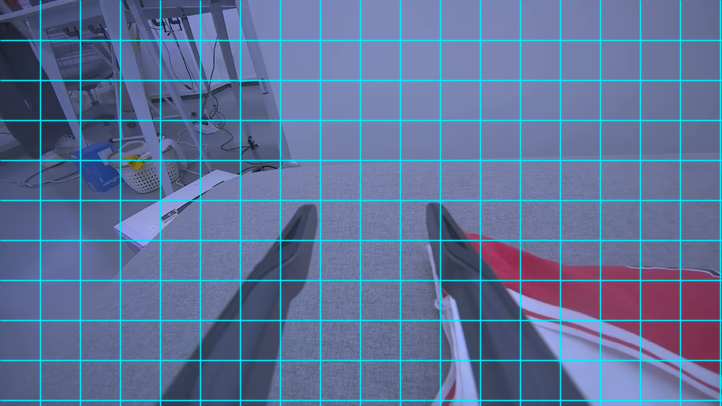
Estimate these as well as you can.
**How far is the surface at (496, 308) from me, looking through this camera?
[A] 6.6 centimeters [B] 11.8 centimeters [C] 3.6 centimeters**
A

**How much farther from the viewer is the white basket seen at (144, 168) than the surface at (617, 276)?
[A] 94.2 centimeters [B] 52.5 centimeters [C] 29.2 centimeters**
A

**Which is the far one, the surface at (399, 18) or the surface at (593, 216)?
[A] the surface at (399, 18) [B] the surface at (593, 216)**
A

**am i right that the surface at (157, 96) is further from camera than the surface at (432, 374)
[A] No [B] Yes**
B

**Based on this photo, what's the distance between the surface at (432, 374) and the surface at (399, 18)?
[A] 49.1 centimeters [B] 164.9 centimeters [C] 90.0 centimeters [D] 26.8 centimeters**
A

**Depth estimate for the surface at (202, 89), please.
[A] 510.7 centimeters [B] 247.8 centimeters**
B

